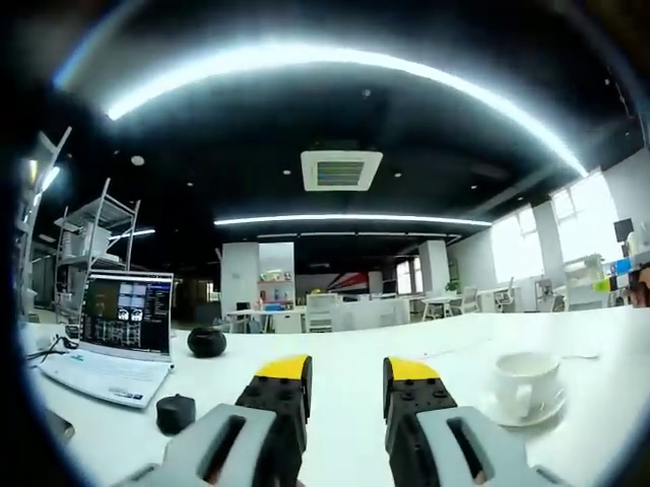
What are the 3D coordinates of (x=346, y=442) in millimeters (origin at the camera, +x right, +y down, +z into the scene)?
(5, 216, 187)

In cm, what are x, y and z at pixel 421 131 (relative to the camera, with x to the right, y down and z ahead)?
(91.1, -148.0, 201.4)

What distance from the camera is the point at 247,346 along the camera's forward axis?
712 millimetres

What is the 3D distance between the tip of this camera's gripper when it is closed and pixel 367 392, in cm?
29.0

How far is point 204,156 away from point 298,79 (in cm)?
150.6

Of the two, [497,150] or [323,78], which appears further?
[497,150]

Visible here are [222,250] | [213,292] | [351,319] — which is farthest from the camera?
[222,250]

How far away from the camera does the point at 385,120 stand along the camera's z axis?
1.881m

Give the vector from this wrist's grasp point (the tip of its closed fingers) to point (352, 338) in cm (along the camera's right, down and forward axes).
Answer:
(4.8, 28.1, 75.2)

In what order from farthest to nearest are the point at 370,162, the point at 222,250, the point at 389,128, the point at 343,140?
the point at 222,250 → the point at 370,162 → the point at 343,140 → the point at 389,128

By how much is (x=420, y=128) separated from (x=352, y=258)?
3.975 m

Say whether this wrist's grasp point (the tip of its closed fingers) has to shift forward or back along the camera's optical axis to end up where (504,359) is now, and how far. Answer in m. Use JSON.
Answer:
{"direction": "forward", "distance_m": 0.089}

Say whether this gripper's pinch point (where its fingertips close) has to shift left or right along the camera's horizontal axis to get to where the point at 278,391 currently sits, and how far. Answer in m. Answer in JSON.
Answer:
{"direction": "left", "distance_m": 0.023}

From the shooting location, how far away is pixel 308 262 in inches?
212.85

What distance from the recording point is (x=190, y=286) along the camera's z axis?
4.399 m

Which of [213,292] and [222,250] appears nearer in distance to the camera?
[213,292]

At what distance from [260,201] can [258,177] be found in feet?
2.275

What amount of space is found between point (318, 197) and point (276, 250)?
146.0 cm

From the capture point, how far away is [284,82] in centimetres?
133.6

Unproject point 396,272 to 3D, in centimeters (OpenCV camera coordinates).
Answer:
(148.5, 32.3, 575.3)

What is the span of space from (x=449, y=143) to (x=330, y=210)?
2408 mm

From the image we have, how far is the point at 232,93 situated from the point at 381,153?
68.12 inches

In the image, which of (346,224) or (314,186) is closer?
(314,186)

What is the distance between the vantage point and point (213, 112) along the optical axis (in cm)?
144.4

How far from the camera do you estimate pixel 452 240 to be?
622.2 centimetres

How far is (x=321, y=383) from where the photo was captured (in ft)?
1.294

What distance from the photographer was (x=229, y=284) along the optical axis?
4.901 m
